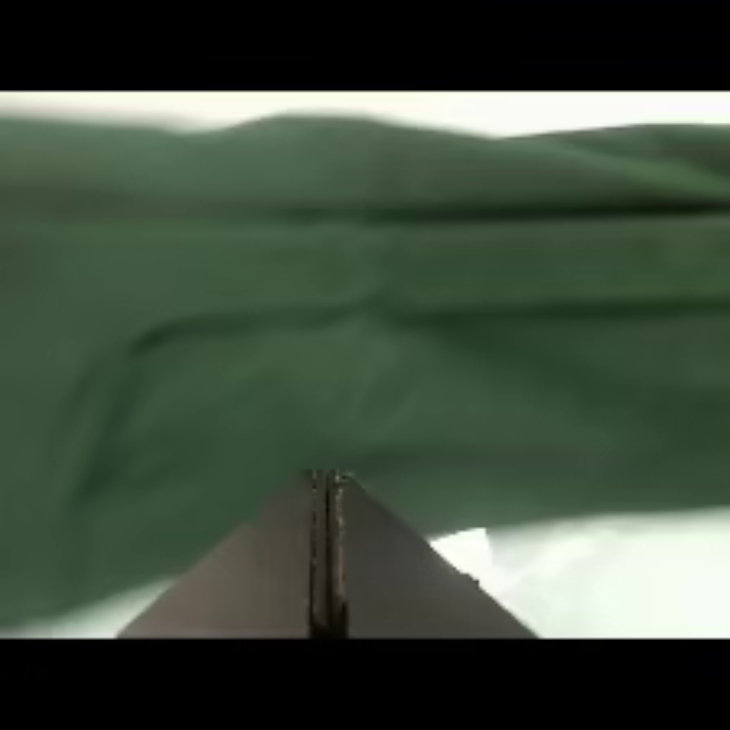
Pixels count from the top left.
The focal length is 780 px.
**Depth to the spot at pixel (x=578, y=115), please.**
39.6 cm

